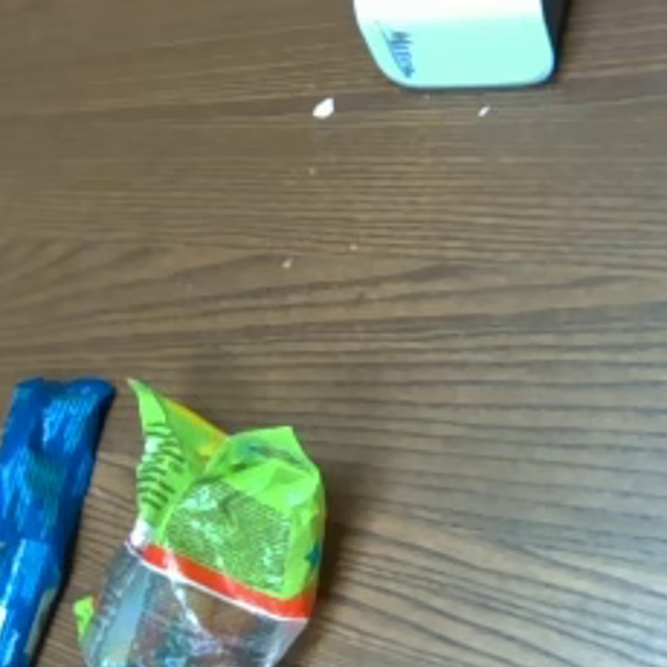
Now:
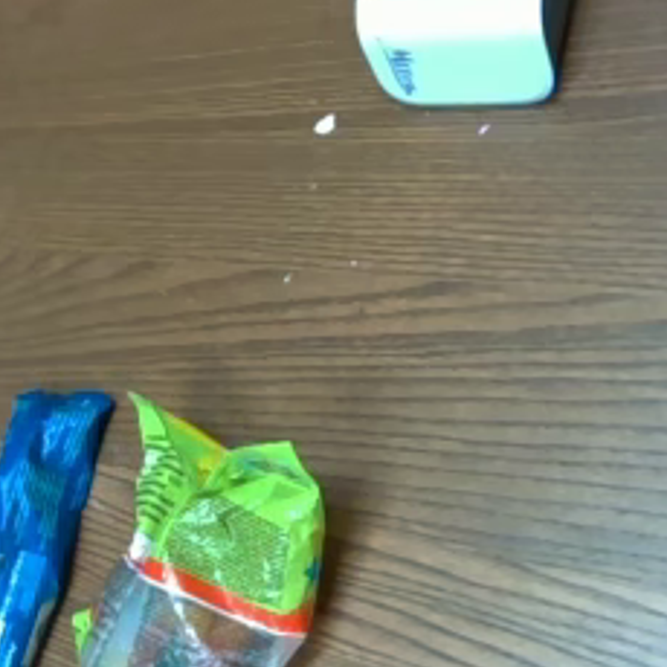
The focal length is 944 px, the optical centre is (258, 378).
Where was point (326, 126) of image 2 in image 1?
[324, 110]
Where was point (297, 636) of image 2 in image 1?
[299, 621]
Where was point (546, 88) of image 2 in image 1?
[546, 69]
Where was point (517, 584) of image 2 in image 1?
[520, 567]
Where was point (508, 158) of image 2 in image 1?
[509, 140]
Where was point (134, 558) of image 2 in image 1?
[136, 545]
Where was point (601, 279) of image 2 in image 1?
[603, 261]
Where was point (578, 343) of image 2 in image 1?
[579, 326]
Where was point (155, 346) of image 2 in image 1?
[155, 333]
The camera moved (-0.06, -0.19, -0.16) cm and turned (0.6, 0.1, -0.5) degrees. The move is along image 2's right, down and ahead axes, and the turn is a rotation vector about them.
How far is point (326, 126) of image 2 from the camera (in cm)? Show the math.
Same point in image 1: (324, 110)
Lens distortion: small
Corrected for the turn = (324, 110) rotated by (-0.6, -0.1, 0.5) degrees = (324, 121)
Parallax in y = 121 - 126 = -5 px, too small to triangulate
Depth ~ 50.9 cm
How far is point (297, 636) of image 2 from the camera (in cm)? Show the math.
Same point in image 1: (299, 621)
Lens distortion: small
Corrected for the turn = (299, 621) rotated by (-0.6, -0.1, 0.5) degrees = (295, 632)
Parallax in y = 632 - 636 = -4 px, too small to triangulate
Depth ~ 39.9 cm
